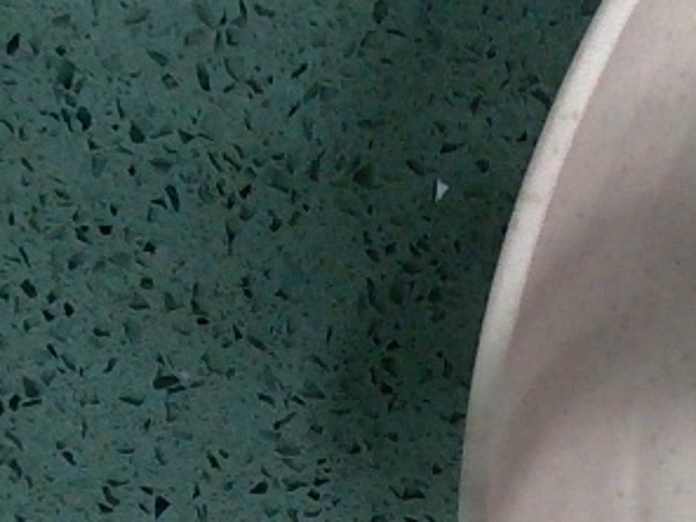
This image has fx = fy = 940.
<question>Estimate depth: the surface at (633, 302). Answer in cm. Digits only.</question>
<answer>11.2</answer>
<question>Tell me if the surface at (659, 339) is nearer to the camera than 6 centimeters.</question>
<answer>no</answer>
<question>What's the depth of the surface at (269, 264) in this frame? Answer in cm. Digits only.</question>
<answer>11.9</answer>
